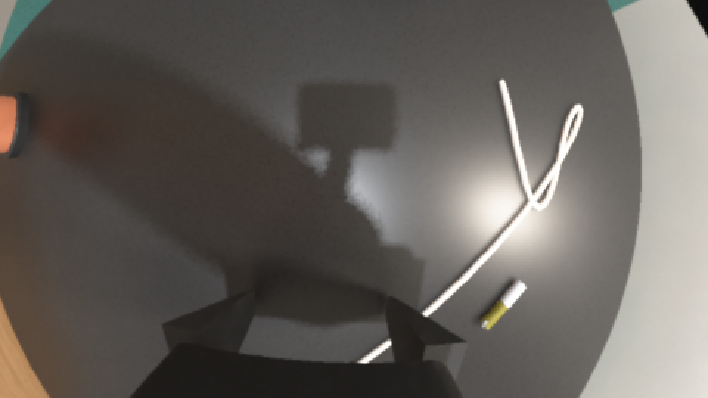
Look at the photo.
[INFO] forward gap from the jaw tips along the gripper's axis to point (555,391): 7 mm
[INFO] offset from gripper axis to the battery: 137 mm to the right, 4 mm down
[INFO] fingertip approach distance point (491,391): 6 mm
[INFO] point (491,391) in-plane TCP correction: 169 mm to the right, 114 mm down
